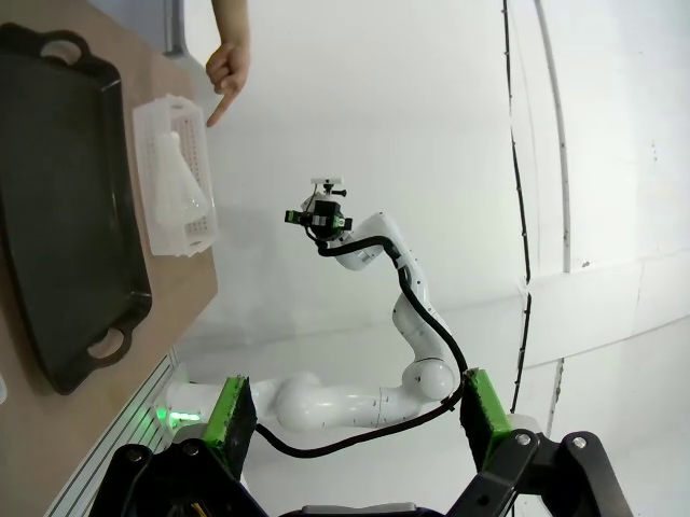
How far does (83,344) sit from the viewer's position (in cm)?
39.5

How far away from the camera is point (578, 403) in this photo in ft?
5.834

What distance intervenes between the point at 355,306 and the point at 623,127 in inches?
58.65

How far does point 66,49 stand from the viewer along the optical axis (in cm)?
35.2

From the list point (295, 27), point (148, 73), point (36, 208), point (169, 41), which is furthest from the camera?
point (295, 27)

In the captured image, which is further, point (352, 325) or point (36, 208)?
point (352, 325)

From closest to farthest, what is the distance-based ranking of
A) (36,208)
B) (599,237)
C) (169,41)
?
(36,208) → (169,41) → (599,237)

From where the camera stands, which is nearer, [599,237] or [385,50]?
[385,50]

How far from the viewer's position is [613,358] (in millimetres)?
1712

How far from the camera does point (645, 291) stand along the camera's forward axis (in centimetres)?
161.8

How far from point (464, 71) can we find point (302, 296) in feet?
3.590

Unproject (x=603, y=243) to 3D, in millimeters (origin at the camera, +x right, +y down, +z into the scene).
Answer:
(1202, -91, 1541)

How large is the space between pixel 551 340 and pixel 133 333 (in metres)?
1.739

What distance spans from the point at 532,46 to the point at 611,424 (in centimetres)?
214.5

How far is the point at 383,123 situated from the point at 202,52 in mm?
700

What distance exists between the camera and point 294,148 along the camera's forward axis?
1.381 meters

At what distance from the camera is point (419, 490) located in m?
1.772

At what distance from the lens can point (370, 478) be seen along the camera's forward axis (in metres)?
1.730

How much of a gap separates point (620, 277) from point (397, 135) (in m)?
1.299

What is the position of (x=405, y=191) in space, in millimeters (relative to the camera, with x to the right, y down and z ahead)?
(231, -272, 1443)

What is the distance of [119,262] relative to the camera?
514 mm

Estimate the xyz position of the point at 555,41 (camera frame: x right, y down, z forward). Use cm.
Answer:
(89.6, -94.3, 129.6)
